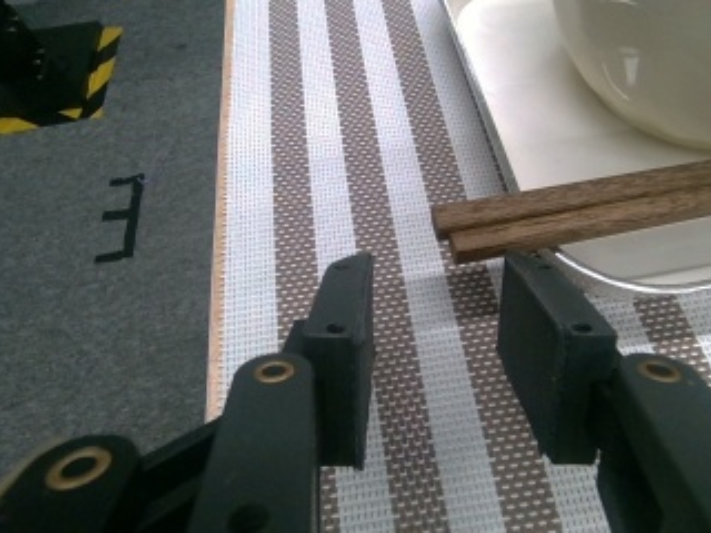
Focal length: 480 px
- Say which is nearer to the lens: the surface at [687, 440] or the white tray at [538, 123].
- the surface at [687, 440]
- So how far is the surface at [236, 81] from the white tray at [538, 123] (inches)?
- 4.2 inches
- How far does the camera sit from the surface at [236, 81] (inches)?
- 7.0 inches
